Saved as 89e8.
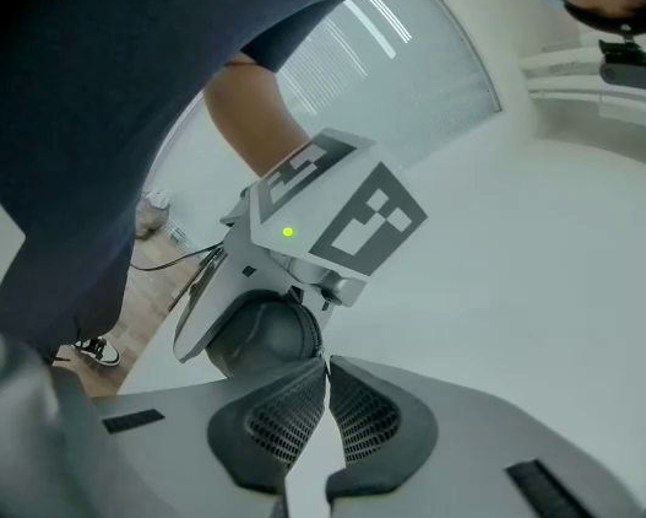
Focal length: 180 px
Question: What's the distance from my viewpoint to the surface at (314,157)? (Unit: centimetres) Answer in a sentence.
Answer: From the viewpoint of this photo, the surface at (314,157) is 10.6 centimeters away.

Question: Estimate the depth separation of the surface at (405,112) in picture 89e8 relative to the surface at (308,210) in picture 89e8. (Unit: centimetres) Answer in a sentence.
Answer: The additional distance from the camera to the surface at (405,112) in picture 89e8, beyond the surface at (308,210) in picture 89e8, is 83.0 centimeters.

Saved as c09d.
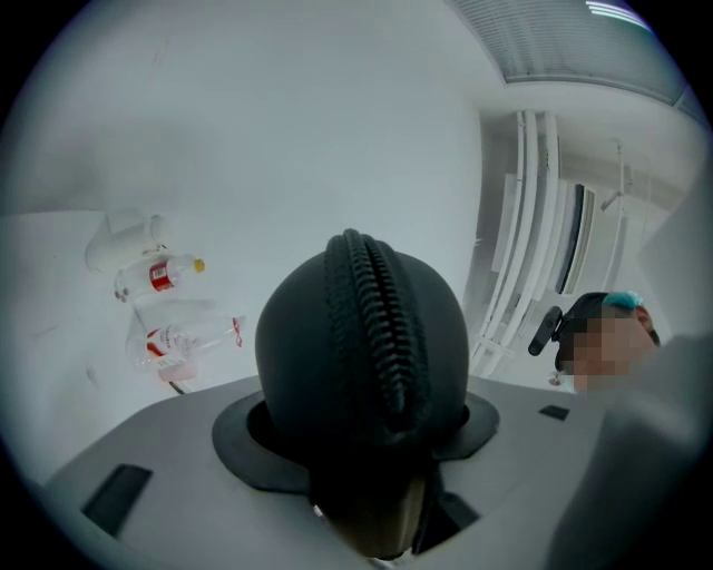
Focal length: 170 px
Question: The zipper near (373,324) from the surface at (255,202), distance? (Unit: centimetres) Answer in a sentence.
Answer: The vector from the zipper near (373,324) to the surface at (255,202) has a length of 43.6 centimeters.

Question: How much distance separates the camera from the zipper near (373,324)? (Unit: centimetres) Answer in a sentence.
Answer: The distance from the camera to the zipper near (373,324) is 7.7 centimeters.

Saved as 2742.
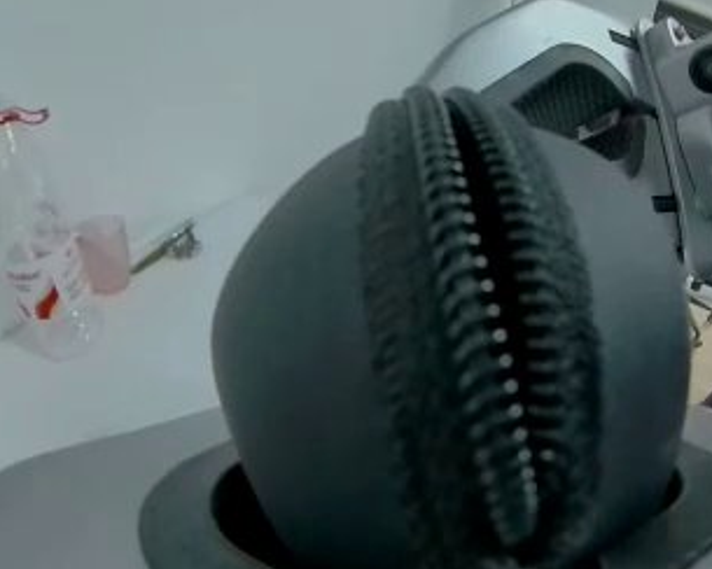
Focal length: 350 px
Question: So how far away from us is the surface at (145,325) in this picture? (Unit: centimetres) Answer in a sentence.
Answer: The surface at (145,325) lies at roughly 48.4 centimeters from the camera.

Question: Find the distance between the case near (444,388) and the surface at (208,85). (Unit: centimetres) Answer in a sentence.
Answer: The straight-line distance between the case near (444,388) and the surface at (208,85) is 68.9 centimeters.

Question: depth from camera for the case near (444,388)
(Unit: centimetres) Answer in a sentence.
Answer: From the lens, the case near (444,388) is about 4.9 centimeters away.

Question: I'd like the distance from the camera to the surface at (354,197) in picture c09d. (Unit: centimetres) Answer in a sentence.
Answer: The estimated depth of the surface at (354,197) in picture c09d from the camera is 50.8 centimeters.

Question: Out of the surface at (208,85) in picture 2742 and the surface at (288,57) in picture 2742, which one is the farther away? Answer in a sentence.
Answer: Measured from the camera, the farther of the surface at (208,85) in picture 2742 and the surface at (288,57) in picture 2742 is the surface at (288,57) in picture 2742.

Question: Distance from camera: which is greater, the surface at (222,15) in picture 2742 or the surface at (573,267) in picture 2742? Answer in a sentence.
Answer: Of the surface at (222,15) in picture 2742 and the surface at (573,267) in picture 2742, the one sitting further away is the surface at (222,15) in picture 2742.

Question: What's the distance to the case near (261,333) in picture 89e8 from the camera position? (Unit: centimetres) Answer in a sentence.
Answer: In camera coordinates, the case near (261,333) in picture 89e8 has a depth of 11.6 centimeters.

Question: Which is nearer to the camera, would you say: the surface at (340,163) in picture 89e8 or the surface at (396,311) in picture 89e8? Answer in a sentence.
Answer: Between the surface at (340,163) in picture 89e8 and the surface at (396,311) in picture 89e8, the one more in the foreground is the surface at (340,163) in picture 89e8.

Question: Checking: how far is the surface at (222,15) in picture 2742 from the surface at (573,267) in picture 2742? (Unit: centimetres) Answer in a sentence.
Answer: The distance of the surface at (222,15) in picture 2742 from the surface at (573,267) in picture 2742 is about 70.3 centimeters.

